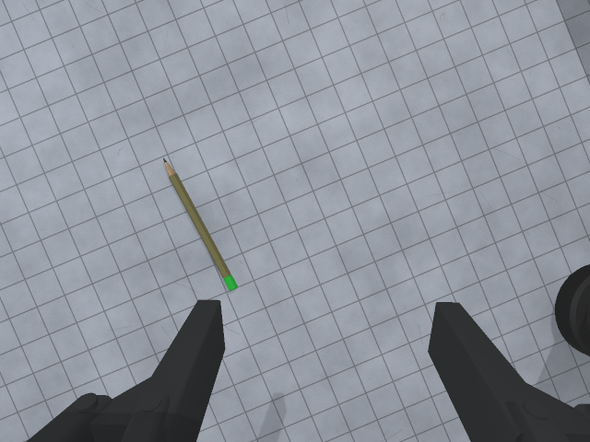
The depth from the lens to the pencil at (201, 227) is 12.0 in.
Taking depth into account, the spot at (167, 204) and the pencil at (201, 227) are 1.6 in apart.
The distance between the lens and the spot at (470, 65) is 12.4 in.
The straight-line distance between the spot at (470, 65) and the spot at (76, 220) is 15.5 in.
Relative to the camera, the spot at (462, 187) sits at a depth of 12.4 in.
